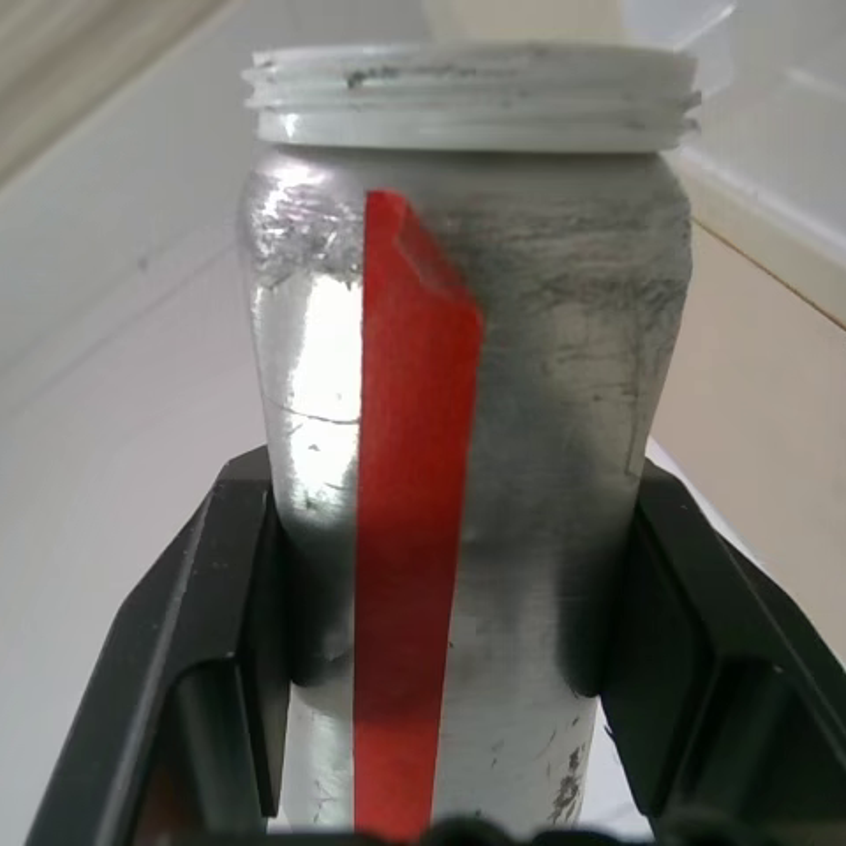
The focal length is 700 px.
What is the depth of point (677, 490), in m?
0.079
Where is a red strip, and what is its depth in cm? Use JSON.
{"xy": [423, 326], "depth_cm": 5.8}
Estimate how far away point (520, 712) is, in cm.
7.7
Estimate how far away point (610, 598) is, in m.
0.075
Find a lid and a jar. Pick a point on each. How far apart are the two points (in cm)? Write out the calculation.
Lid: pixel (510, 97), depth: about 5.5 cm
Jar: pixel (513, 150), depth: about 5.7 cm
Difference in the image plane: about 0.4 cm
Depth difference = 5.7 - 5.5 = 0.2 cm
Straight-line distance = sqrt(difference in the image plane^2 + depth difference^2) = sqrt(0.4^2 + 0.2^2) = 0.4 cm
